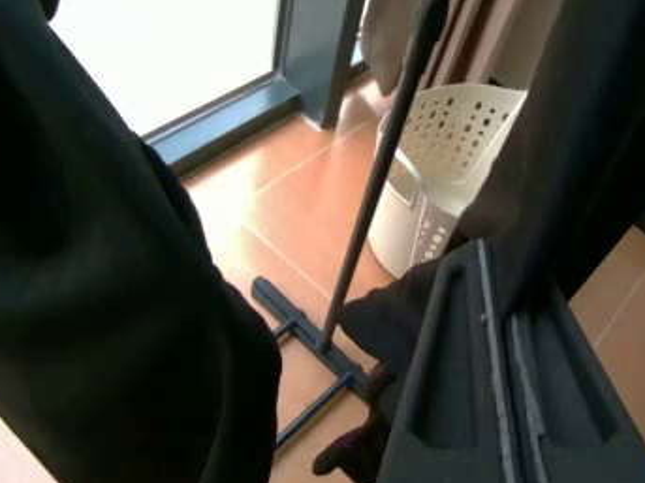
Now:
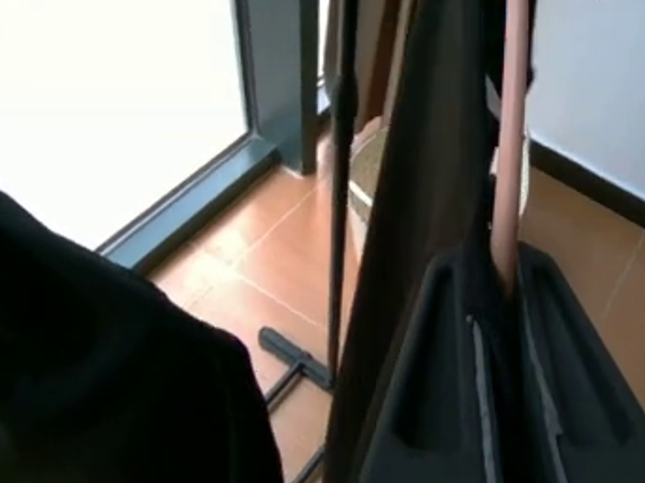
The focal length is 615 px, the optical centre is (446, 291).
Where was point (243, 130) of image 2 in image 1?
[268, 68]
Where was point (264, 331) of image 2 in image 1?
[258, 281]
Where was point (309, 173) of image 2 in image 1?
[328, 127]
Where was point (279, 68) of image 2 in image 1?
[321, 6]
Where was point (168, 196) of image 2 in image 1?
[177, 122]
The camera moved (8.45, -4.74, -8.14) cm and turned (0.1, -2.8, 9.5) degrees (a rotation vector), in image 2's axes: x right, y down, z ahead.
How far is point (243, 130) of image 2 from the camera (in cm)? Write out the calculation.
Same point in image 1: (268, 68)
Lens distortion: small
Corrected for the turn = (268, 68) rotated by (-0.1, 2.8, -9.5) degrees = (267, 102)
Disparity in y = 102 - 130 = -28 px
Pixels from centre = 102 - 291 = -189 px
Depth = (focal length * move down - pixels from centre * move ahead) / disparity = (615 * (-4.74) - (-189) * (-8.14)) / (-28) = (-2915.1 - 1538.46) / (-28) = -4453.56 / (-28) = 159.1 cm
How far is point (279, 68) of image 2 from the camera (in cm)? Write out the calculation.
Same point in image 1: (321, 6)
Lens distortion: small
Corrected for the turn = (321, 6) rotated by (-0.1, 2.8, -9.5) degrees = (307, 32)
Disparity in y = 32 - 68 = -36 px
Pixels from centre = 32 - 291 = -259 px
Depth = (focal length * move down - pixels from centre * move ahead) / disparity = (615 * (-4.74) - (-259) * (-8.14)) / (-36) = (-2915.1 - 2108.26) / (-36) = -5023.36 / (-36) = 139.5 cm
